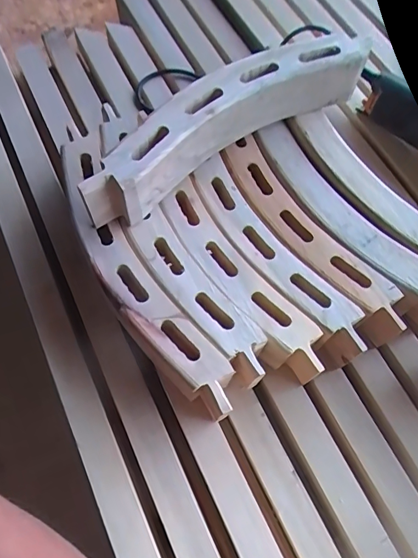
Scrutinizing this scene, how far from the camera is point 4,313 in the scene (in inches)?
32.28

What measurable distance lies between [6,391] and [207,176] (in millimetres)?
649

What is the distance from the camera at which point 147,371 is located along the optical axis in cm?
43.2

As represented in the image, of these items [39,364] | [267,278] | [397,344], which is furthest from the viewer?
[39,364]

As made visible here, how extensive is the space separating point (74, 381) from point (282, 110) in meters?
0.357

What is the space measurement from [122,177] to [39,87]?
15.29 inches

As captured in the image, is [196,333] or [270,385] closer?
[196,333]

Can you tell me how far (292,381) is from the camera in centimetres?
44.5

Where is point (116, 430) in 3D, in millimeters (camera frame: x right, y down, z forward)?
(-91, 150, 432)

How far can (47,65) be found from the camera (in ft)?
2.083

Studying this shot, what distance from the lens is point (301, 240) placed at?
17.27 inches

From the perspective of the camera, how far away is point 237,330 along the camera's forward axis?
0.389 meters

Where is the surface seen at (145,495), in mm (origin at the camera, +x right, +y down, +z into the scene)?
(-62, 209, 423)

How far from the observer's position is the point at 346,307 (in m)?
0.412

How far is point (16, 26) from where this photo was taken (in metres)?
1.728

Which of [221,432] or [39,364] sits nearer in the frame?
[221,432]

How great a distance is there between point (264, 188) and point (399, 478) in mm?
321

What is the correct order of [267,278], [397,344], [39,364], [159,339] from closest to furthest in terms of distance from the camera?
[159,339] → [267,278] → [397,344] → [39,364]

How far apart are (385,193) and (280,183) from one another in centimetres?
11.0

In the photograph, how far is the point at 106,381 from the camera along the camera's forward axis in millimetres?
440

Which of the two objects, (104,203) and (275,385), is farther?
(275,385)

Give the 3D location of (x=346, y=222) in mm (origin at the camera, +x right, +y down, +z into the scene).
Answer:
(143, -59, 453)

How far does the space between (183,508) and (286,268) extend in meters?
0.238
